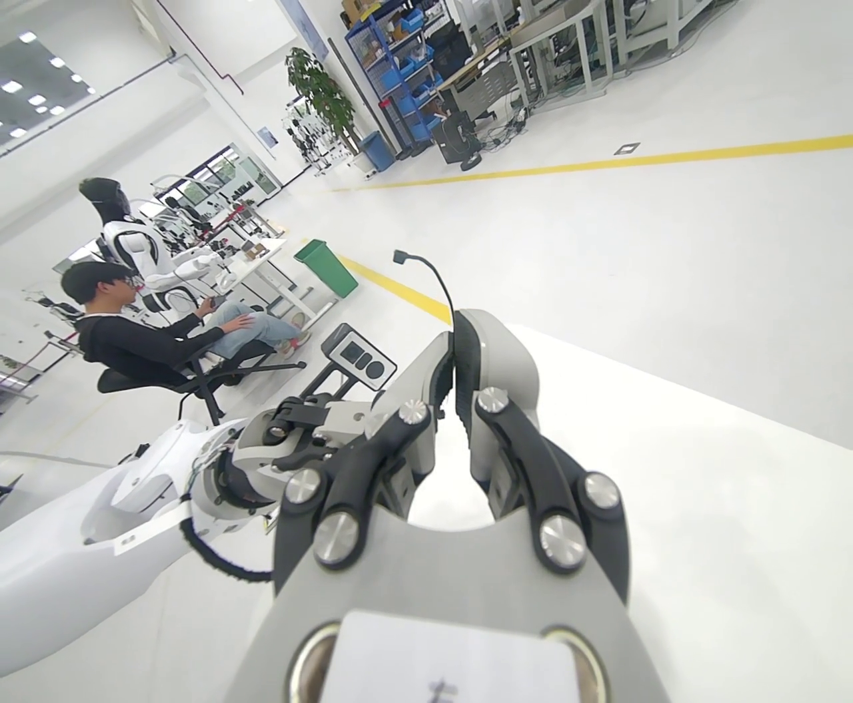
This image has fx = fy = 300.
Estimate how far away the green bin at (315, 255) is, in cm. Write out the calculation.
Physical size: about 49.5 cm
Edges: (305, 246), (351, 291)
Size in pixels = sqrt((351 - 305)^2 + (291 - 246)^2) = 64 px
Depth = focal length * physical size / size in pixels = 300 * 49.5 / 64 = 232.0 cm
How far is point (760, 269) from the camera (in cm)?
107.2
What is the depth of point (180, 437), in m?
0.245
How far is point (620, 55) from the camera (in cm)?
283.0
